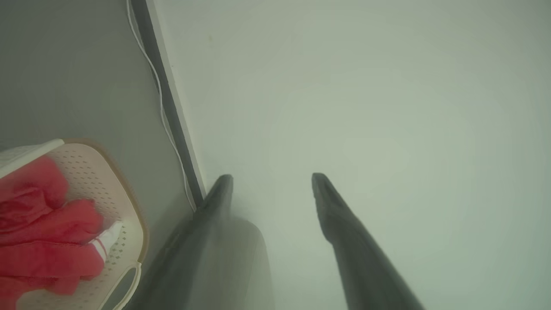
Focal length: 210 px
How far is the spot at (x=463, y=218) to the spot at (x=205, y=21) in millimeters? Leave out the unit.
1105
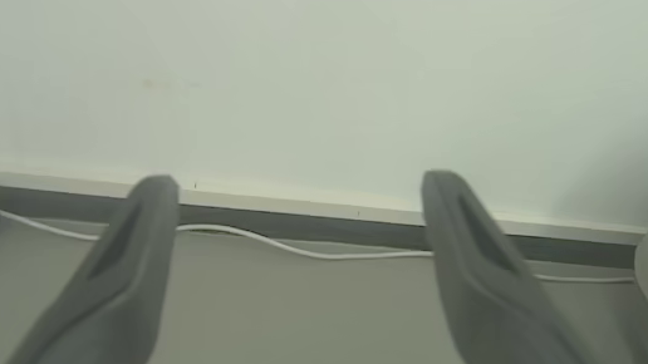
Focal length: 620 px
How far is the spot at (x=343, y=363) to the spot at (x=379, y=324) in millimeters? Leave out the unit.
77
